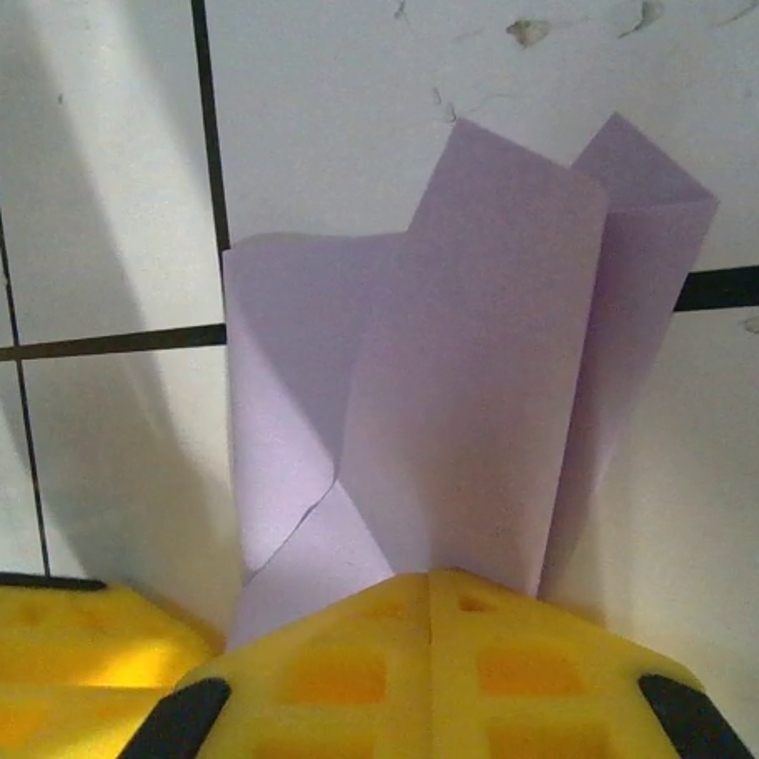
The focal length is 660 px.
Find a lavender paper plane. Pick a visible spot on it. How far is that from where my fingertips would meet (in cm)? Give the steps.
Where the fingertips would meet: at (428, 609), depth ≈ 9.3 cm
Lavender paper plane: at (438, 377), depth ≈ 8.5 cm
Forward = object depth - fingertip depth = 8.5 - 9.3 = -0.8 cm
Right of the fingertips ≈ 0.1 cm
Down from the fingertips ≈ -3.3 cm
Distance = √(forward² + right² + down²) = √((-0.8)² + 0.1² + (-3.3)²) = 3.4 cm
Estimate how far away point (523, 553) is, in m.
0.083
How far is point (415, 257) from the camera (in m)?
0.085
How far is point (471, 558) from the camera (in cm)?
8.8
